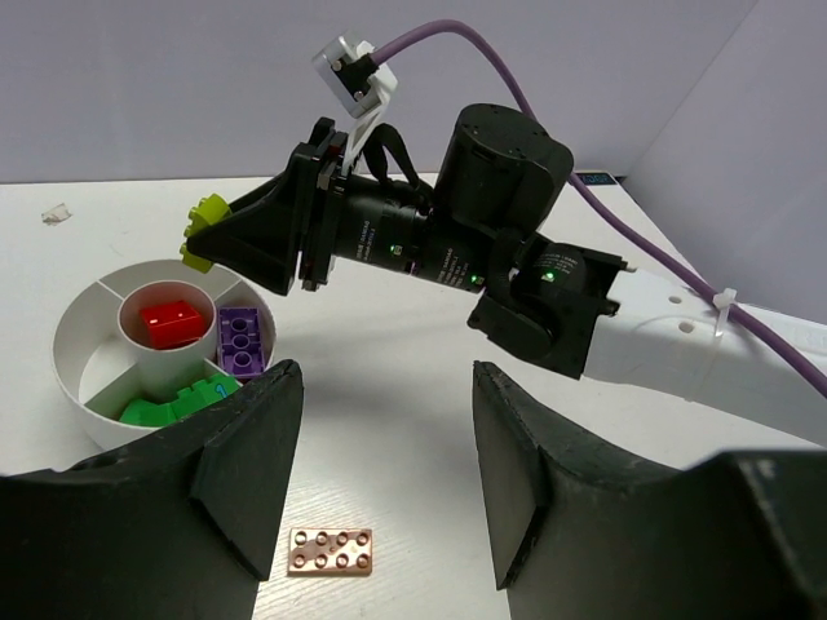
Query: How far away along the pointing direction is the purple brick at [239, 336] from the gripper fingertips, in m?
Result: 0.152 m
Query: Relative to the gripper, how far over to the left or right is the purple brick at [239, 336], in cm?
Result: 12.2 cm to the left
